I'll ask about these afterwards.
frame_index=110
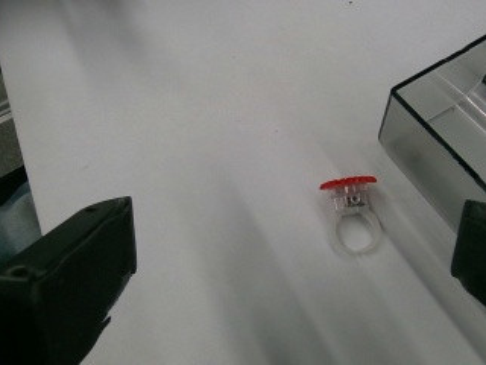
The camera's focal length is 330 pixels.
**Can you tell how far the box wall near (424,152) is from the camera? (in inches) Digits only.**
4.7

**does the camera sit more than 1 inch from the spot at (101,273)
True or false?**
true

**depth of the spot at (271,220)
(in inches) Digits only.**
6.0

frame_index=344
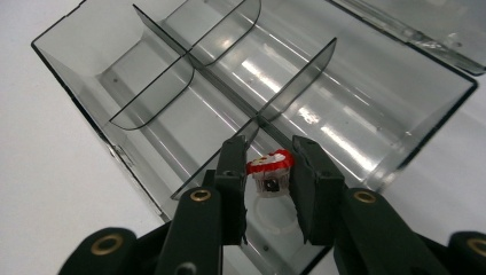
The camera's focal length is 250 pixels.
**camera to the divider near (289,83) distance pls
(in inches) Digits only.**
5.0

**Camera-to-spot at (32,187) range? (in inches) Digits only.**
6.4

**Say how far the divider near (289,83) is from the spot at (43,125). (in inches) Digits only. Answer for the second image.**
6.9

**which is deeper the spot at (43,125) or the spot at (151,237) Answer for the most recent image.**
spot at (43,125)

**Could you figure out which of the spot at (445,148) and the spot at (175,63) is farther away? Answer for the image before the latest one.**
spot at (175,63)

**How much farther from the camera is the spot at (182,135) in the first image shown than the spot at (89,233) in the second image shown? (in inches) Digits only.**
1.5

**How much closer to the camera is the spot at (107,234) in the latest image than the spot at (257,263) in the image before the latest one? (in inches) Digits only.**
3.5

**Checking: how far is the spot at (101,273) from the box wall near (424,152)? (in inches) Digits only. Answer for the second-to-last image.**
4.4

